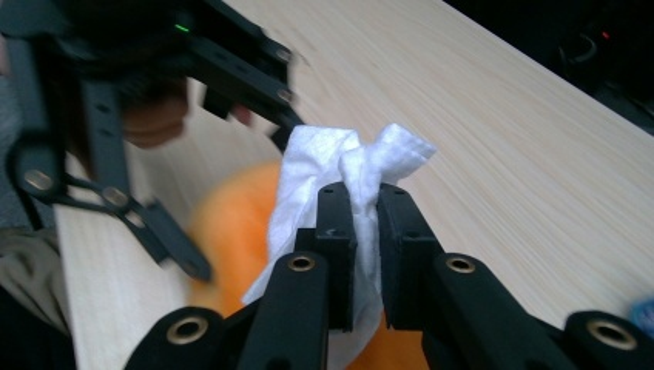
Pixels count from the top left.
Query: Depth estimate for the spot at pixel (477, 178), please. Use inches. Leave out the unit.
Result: 12.4
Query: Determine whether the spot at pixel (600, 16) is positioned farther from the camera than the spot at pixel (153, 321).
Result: Yep
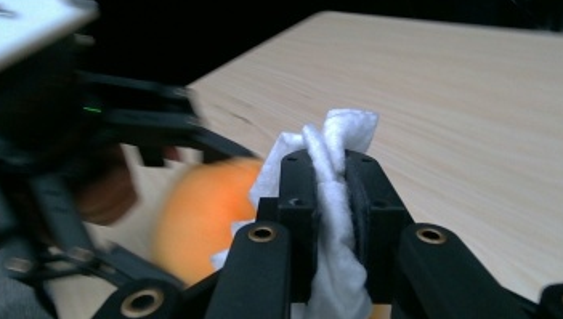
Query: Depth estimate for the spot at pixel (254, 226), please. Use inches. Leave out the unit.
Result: 2.8
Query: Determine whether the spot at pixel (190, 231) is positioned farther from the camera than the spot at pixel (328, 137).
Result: Yep
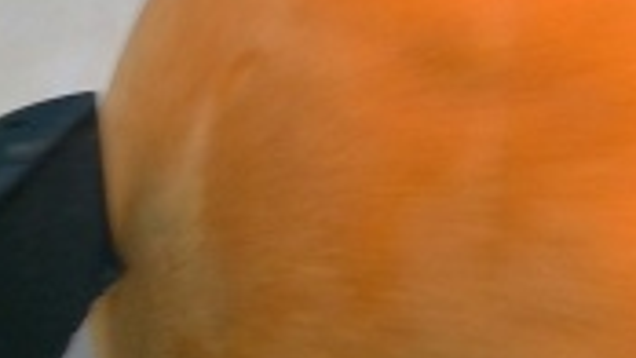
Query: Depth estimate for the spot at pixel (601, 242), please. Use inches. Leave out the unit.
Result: 3.4
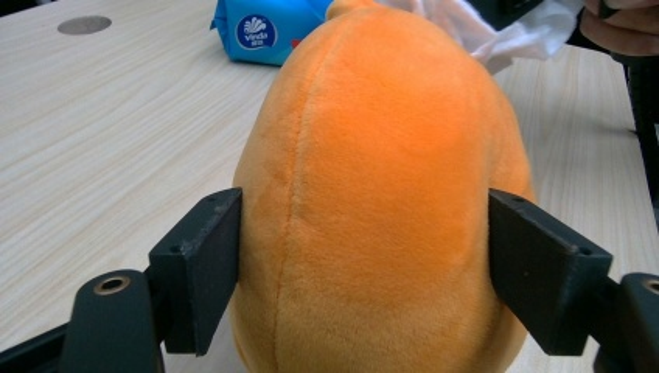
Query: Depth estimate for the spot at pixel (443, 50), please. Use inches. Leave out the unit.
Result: 3.4
